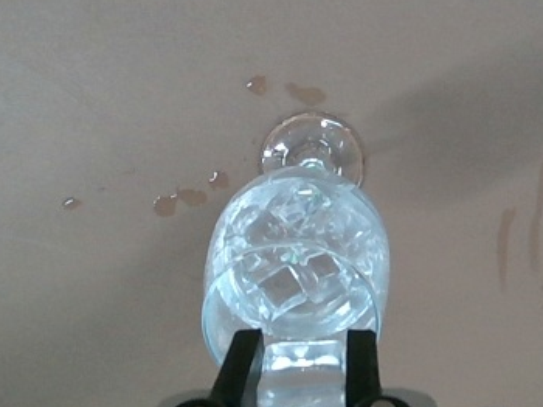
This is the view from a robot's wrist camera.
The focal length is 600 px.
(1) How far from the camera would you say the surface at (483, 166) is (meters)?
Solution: 0.388
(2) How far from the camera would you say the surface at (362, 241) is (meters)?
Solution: 0.182
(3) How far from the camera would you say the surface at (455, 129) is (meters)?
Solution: 0.381
